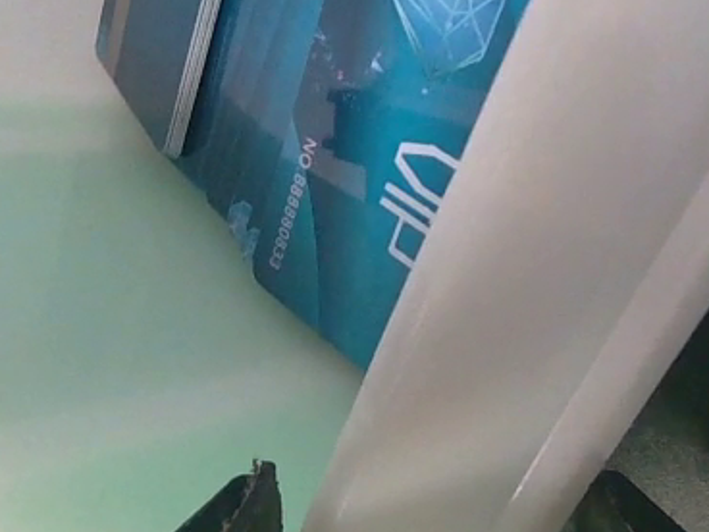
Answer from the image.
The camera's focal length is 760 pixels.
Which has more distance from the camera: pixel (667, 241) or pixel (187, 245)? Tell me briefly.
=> That would be pixel (187, 245).
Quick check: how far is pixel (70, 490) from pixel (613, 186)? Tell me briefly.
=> Just about 0.085 m.
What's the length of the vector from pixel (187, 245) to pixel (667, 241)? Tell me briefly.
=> 0.110 m or so.
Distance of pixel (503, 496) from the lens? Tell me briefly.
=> Its depth is about 0.085 m.
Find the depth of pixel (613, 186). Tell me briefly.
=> It's roughly 0.065 m from the lens.
